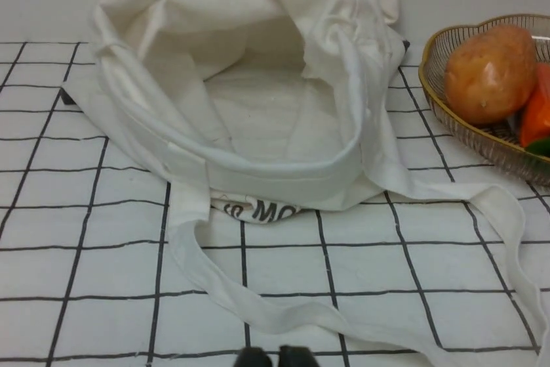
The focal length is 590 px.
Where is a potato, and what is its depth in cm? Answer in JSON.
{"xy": [489, 71], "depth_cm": 41.5}
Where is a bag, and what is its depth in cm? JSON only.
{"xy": [233, 92], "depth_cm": 47.5}
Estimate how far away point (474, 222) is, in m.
0.37
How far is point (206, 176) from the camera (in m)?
0.35
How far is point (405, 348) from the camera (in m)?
0.29
